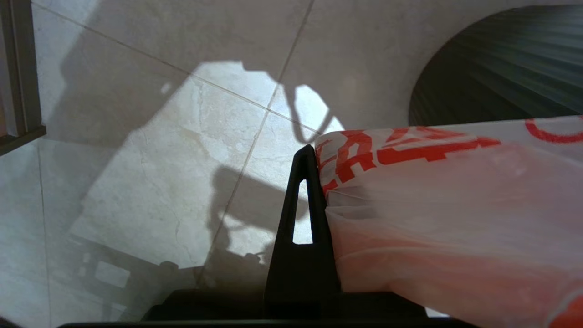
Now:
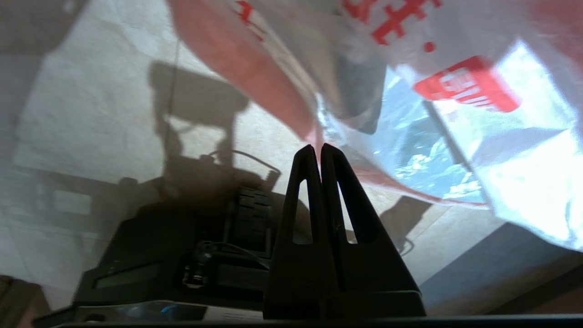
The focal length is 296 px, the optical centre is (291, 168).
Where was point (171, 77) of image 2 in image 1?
[235, 182]
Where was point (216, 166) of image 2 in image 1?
[260, 265]
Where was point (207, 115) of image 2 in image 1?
[262, 218]
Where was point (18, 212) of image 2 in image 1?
[60, 274]
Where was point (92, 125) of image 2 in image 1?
[150, 211]
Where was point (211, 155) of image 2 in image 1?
[257, 254]
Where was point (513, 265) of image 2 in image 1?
out of view
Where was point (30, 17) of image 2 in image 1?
[124, 120]
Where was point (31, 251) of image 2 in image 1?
[59, 311]
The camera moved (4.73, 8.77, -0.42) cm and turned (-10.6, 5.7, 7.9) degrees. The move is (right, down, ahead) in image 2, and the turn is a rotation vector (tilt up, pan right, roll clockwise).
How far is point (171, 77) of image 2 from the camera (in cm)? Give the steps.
Match in image 1: (235, 182)
Lens distortion: small
Without the rotation = (235, 182) rotated by (10.6, -5.7, -7.9) degrees = (202, 137)
Disparity in y = 137 - 77 = 60 px
Pixels from centre = 137 - 168 = -31 px
Depth = (focal length · move down - pixels from centre · move ahead) / disparity = (296 · 8.77 - (-31) · (-0.42)) / 60 = (2595.92 - 13.02) / 60 = 2582.9 / 60 = 43.0 cm
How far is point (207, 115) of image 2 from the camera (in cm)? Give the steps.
Match in image 1: (262, 218)
Lens distortion: small
Without the rotation = (262, 218) rotated by (10.6, -5.7, -7.9) degrees = (236, 169)
Disparity in y = 169 - 115 = 54 px
Pixels from centre = 169 - 168 = 1 px
Depth = (focal length · move down - pixels from centre · move ahead) / disparity = (296 · 8.77 - 1 · (-0.42)) / 54 = (2595.92 - (-0.42)) / 54 = 2596.34 / 54 = 48.1 cm
